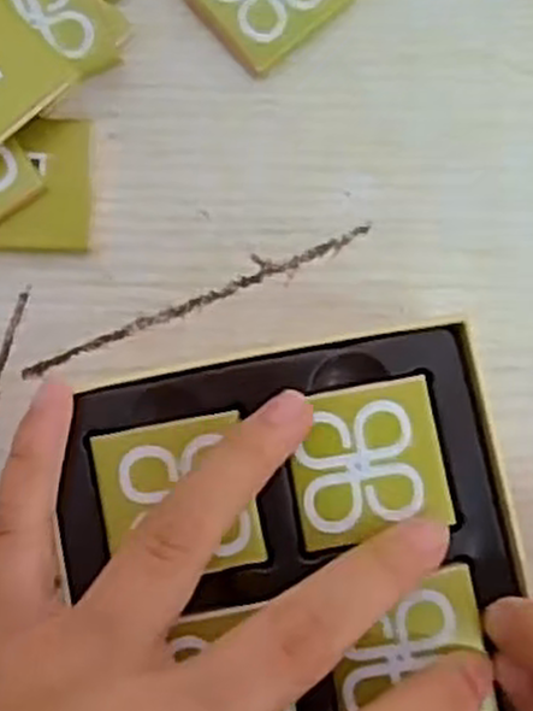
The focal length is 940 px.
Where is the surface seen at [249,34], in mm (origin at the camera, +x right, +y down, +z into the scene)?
(-5, -89, 258)

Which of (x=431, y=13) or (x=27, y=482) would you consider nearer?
(x=27, y=482)

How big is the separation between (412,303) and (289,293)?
34 mm

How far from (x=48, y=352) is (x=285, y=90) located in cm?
9.8

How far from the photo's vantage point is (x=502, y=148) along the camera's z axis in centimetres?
26.3

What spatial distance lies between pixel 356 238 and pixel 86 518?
0.106 meters

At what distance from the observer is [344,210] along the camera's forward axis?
0.261 m

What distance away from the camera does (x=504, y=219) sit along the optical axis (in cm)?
26.3

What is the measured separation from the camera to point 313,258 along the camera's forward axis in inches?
10.18

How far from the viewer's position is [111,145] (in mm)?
256

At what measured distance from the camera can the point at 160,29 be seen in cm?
25.9

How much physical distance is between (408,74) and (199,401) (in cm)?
11.3

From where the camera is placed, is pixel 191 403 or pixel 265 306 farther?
pixel 265 306

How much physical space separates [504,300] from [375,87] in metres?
0.069

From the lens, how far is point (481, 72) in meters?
0.266

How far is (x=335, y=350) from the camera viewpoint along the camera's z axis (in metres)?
0.226

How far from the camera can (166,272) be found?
0.839 feet

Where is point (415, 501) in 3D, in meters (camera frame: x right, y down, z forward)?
(0.034, 0.034, 0.222)

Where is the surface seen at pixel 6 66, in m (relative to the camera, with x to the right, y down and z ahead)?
(-0.068, -0.076, 0.240)

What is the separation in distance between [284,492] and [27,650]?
67mm

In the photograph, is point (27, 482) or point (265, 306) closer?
point (27, 482)
